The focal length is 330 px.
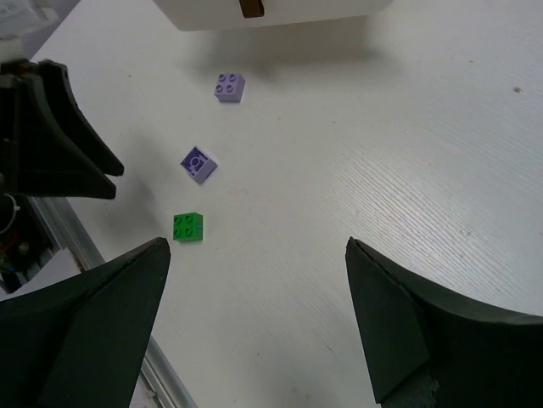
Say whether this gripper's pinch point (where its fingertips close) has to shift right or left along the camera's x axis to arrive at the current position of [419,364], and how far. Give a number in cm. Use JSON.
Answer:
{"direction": "right", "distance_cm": 4.1}

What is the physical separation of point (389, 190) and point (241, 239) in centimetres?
17.8

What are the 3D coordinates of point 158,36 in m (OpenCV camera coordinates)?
(-0.185, -0.279, 0.535)

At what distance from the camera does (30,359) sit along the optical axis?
64mm

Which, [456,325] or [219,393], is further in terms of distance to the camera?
[219,393]

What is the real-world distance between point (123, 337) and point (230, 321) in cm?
29.0

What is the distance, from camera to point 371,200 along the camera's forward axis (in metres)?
0.359

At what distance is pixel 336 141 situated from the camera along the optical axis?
38.9 centimetres

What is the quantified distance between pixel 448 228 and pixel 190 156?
1.023 feet

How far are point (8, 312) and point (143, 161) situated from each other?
0.445m

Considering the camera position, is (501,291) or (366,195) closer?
(501,291)

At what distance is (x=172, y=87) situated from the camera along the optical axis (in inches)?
19.59

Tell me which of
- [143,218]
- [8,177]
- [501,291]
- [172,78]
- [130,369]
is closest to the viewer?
[130,369]

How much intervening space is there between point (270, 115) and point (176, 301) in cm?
26.2

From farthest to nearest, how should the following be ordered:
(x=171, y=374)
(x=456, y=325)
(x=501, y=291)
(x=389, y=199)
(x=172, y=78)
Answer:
(x=172, y=78) > (x=171, y=374) > (x=389, y=199) > (x=501, y=291) > (x=456, y=325)

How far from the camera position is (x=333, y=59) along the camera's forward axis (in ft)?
1.364

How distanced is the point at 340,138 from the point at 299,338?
22.7 cm

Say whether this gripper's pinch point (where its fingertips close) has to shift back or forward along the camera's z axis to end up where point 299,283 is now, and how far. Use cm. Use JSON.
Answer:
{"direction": "forward", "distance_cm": 21.5}

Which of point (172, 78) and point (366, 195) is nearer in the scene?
point (366, 195)

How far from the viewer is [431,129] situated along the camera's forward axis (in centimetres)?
35.5

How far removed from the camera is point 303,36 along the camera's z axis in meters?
0.440

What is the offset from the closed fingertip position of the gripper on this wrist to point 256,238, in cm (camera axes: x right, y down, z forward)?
(-1.2, 1.8, 24.4)

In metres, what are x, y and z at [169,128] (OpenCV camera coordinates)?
(-0.148, -0.116, 0.480)

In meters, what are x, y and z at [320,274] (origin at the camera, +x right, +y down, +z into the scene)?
(0.052, 0.070, 0.359)

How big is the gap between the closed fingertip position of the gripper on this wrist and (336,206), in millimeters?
235

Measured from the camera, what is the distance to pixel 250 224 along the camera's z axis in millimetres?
400

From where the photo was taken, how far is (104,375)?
9.2cm
